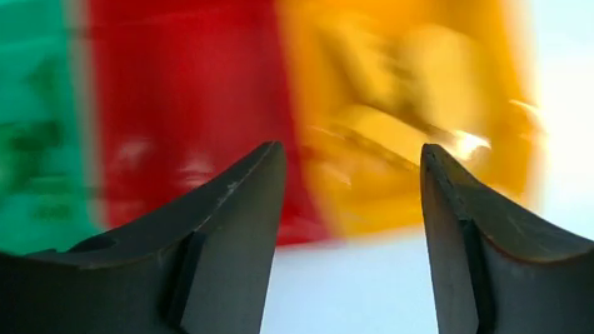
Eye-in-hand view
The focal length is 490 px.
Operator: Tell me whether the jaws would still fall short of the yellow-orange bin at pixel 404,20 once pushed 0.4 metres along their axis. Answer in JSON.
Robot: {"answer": false}
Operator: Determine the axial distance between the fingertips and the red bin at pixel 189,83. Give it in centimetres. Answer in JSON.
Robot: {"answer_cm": 14.1}
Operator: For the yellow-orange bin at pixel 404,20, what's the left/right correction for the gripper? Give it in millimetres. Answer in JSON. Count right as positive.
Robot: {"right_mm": 29}
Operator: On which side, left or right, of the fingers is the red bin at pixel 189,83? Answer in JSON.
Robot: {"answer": "left"}
